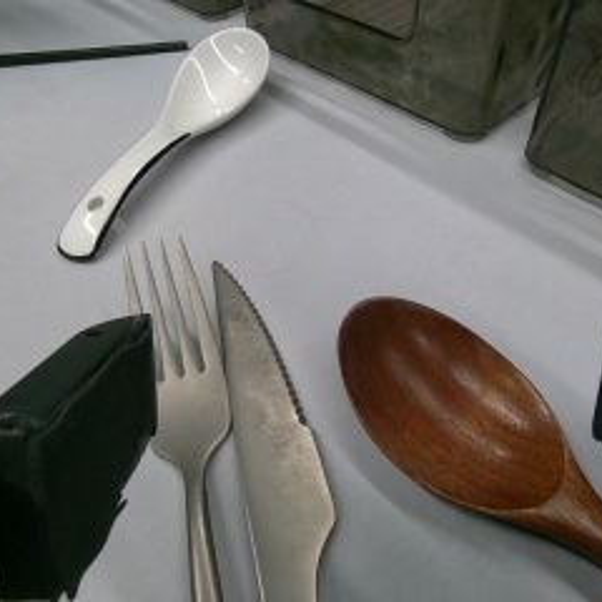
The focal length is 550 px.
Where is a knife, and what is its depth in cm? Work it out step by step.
Location: (282, 470)
Edges: (234, 437), (303, 426)
Span in the image = √((303 − 234)² + (437 − 426)²) = 70 px
True span ≈ 1.8 cm
Distance from the camera = focal length × true span / span in the image = 550 × 1.8 / 70 = 14.1 cm
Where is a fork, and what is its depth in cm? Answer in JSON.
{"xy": [194, 395], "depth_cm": 15.2}
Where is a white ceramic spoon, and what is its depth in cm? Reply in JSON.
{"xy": [221, 68], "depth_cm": 24.0}
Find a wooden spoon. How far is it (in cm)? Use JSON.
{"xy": [455, 415], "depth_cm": 13.4}
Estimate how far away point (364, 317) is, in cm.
14.6
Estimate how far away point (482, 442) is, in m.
0.130
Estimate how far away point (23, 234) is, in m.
0.201
